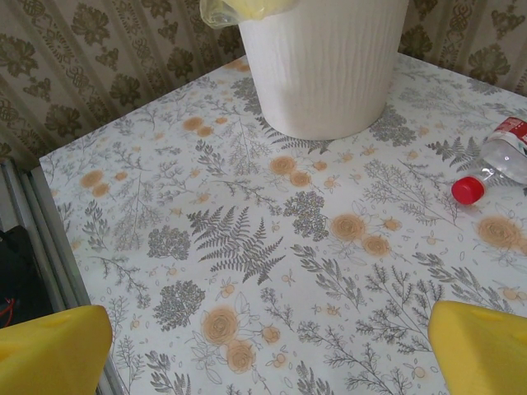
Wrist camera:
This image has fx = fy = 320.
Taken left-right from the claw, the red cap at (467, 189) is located 23.9 centimetres to the right.
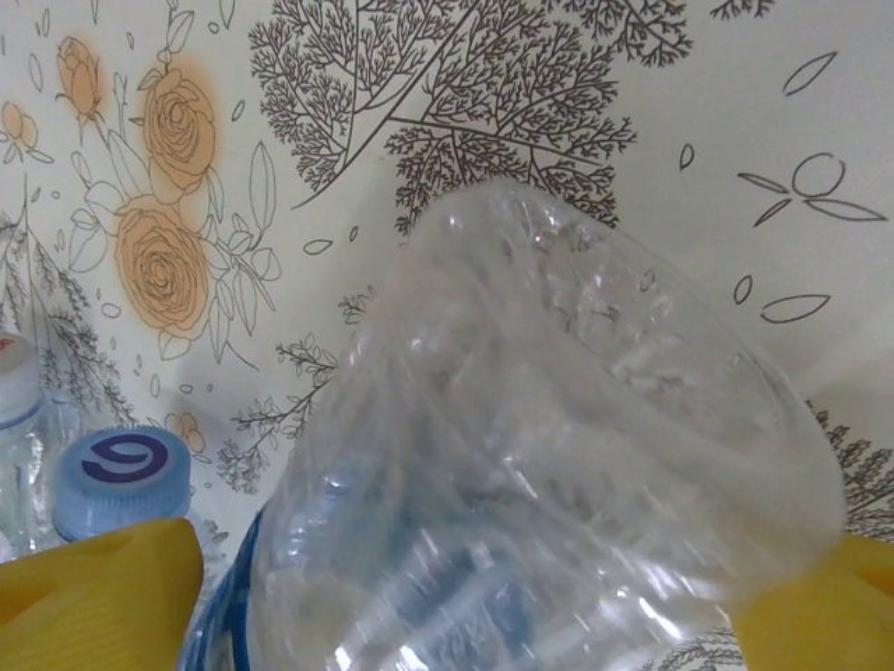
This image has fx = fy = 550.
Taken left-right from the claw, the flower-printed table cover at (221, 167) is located 5.8 centimetres to the left.
